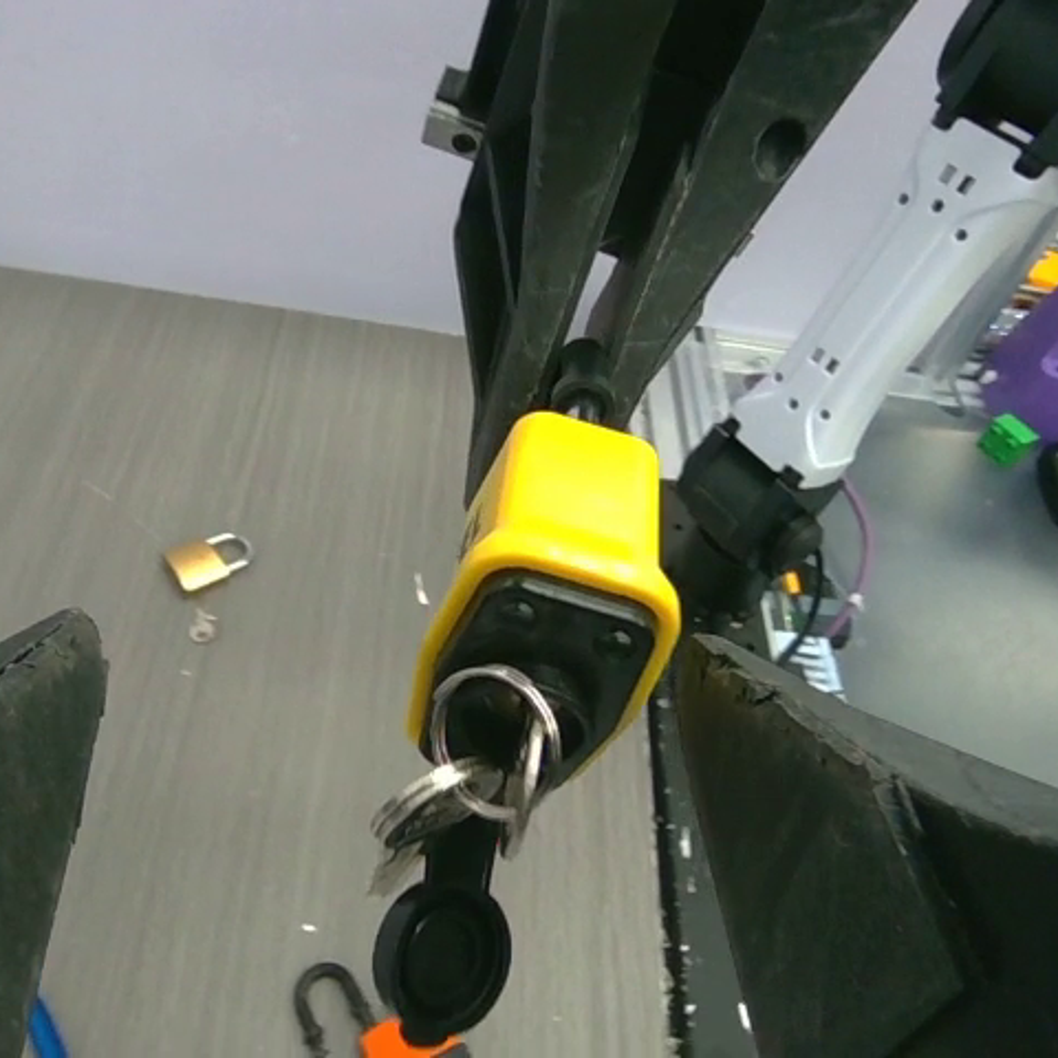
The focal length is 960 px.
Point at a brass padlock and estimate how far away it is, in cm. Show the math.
Pixel: (201, 563)
Opposite edges: (175, 573), (247, 543)
Size in pixels = √((247 − 175)² + (573 − 543)²) = 78 px
Physical size ≈ 5.4 cm
Distance = focal length × physical size ÷ size in pixels = 960 × 5.4 ÷ 78 = 66.5 cm
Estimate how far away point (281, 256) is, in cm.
84.4
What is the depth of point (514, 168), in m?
0.196
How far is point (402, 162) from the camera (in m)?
0.772
